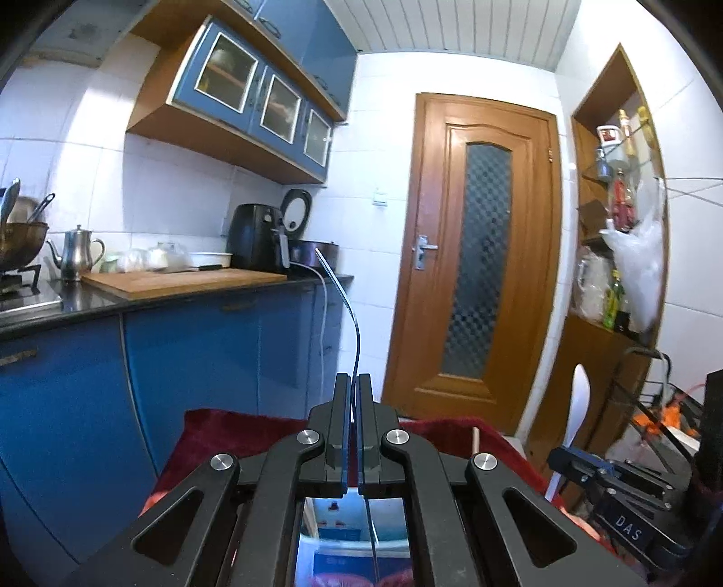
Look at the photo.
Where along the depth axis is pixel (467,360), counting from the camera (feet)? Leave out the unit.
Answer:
4.7
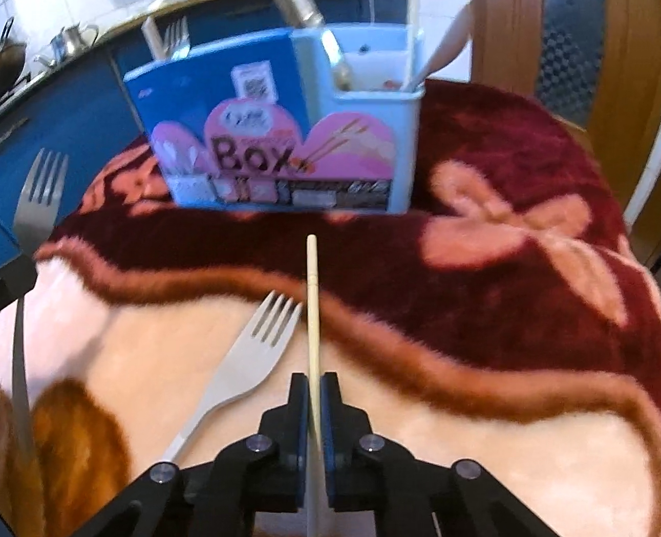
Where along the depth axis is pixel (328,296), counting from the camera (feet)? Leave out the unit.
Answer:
0.5
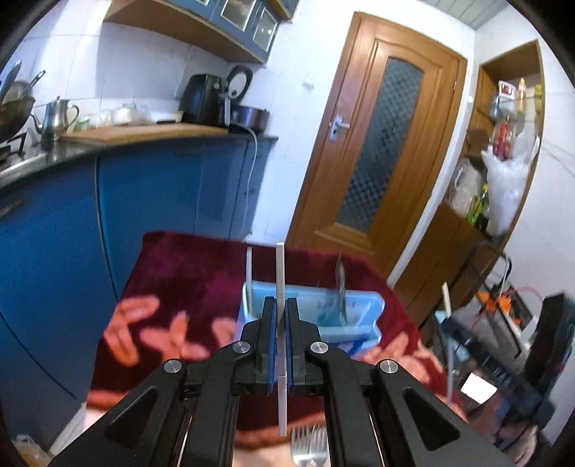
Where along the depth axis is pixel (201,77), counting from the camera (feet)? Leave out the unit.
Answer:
2.6
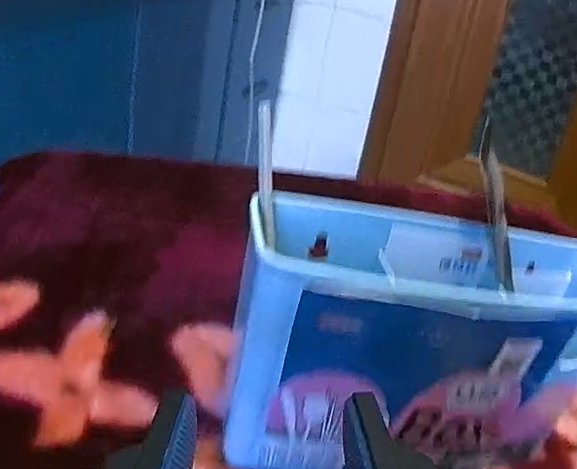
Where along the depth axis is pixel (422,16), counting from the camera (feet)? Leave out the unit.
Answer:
4.5
